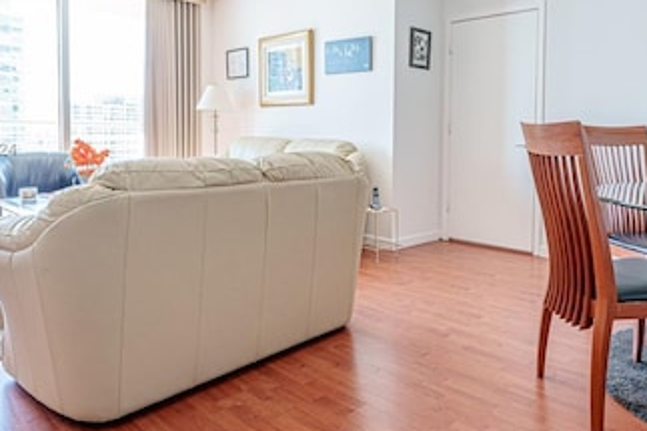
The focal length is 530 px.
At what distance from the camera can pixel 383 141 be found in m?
4.17

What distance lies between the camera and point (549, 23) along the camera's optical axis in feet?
11.8

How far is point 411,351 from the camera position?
238 cm

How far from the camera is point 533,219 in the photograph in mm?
3922

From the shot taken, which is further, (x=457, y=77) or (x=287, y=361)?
(x=457, y=77)

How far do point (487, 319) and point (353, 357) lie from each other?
2.62 feet

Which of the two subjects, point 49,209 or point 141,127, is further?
point 141,127

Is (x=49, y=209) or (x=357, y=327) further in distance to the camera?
(x=357, y=327)

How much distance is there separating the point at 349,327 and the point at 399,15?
98.4 inches

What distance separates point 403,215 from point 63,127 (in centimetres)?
335

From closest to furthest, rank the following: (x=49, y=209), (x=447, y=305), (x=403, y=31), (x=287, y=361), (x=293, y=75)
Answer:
(x=49, y=209) < (x=287, y=361) < (x=447, y=305) < (x=403, y=31) < (x=293, y=75)

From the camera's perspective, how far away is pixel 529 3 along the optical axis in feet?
12.1

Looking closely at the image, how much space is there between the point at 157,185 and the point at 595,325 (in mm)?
1482

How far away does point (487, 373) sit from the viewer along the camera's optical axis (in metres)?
2.14

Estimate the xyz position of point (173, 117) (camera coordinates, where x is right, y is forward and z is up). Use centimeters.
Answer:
(-156, 590, 109)

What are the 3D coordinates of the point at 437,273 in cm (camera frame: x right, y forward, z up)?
(80, 358, -38)

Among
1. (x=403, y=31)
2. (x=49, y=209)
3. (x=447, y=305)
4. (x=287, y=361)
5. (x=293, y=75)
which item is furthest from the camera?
(x=293, y=75)

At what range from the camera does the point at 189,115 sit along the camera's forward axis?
19.7 feet

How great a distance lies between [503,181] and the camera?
4.06 metres

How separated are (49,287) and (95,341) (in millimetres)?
215

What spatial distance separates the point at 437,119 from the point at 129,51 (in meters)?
3.31

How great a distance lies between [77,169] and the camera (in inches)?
151

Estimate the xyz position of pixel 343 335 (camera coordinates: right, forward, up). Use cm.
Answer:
(12, 261, -55)
